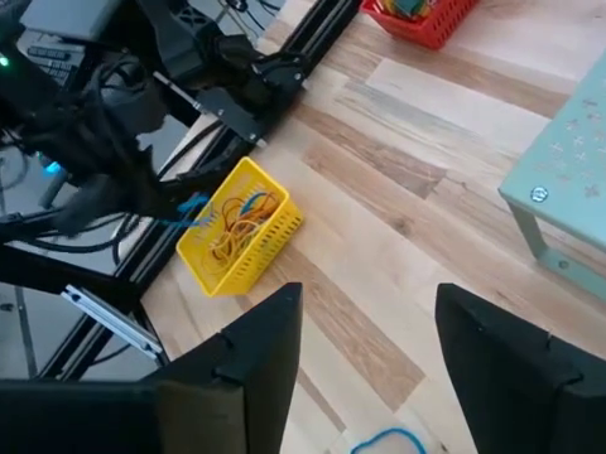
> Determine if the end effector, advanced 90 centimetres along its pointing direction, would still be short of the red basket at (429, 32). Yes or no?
No
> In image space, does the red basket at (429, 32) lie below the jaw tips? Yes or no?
No
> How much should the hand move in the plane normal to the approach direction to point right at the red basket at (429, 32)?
Right 10.1 centimetres, up 10.4 centimetres
